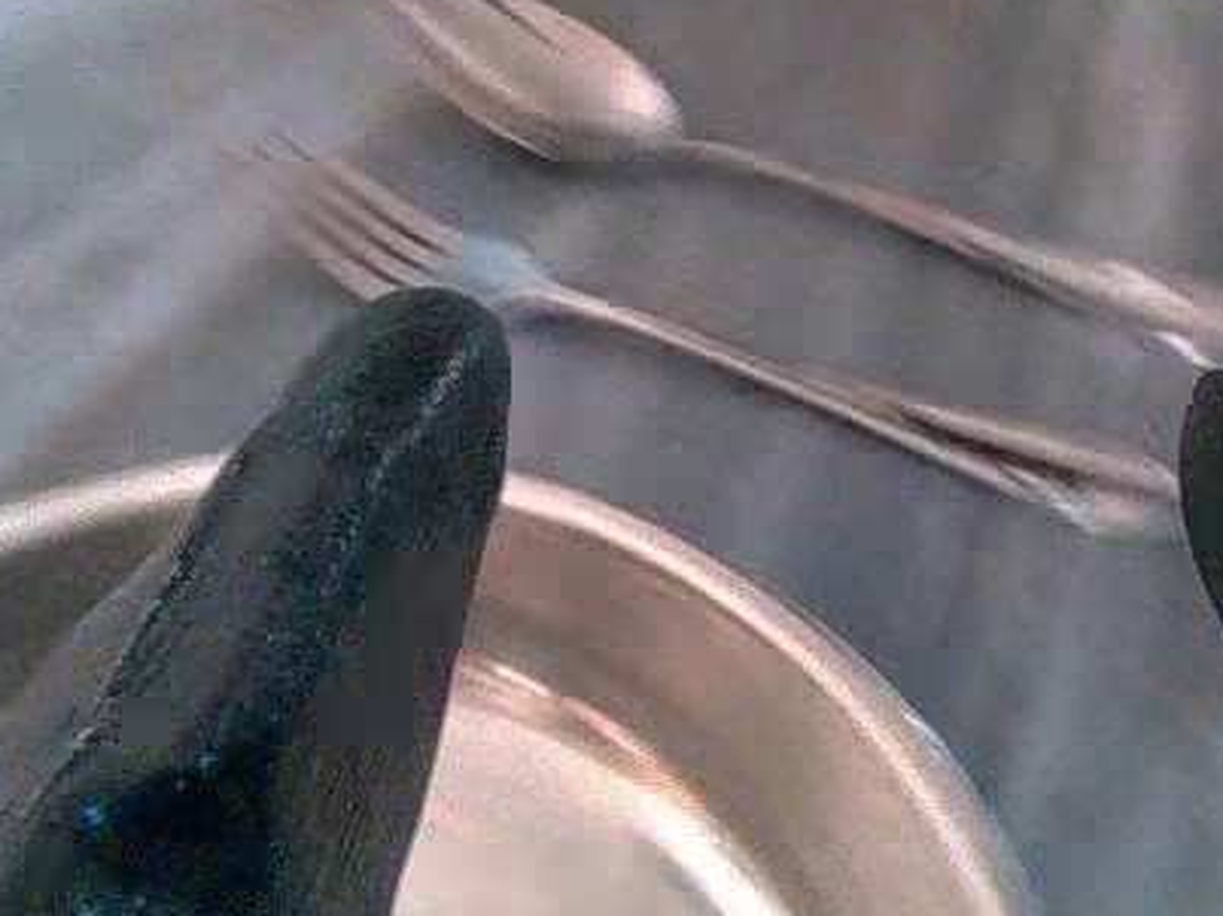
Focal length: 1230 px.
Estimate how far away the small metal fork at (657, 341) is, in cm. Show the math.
True size: about 17.5 cm
Edge pixels: (274, 199), (1161, 528)
Size in the image = sqrt((1161 - 274)^2 + (528 - 199)^2) = 946 px
Distance from the camera = focal length * true size / size in the image = 1230 * 17.5 / 946 = 22.8 cm
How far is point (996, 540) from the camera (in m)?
0.195
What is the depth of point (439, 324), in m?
0.090
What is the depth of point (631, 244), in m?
0.239
